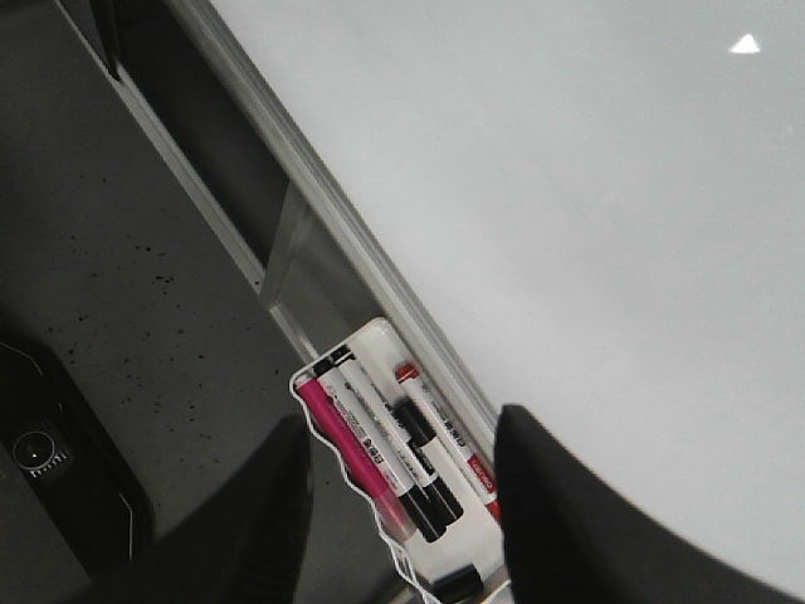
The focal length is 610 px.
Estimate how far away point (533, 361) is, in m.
0.276
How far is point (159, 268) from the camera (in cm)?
108.8
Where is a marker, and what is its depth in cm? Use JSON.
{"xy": [398, 525], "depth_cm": 42.1}
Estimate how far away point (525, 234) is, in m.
0.258
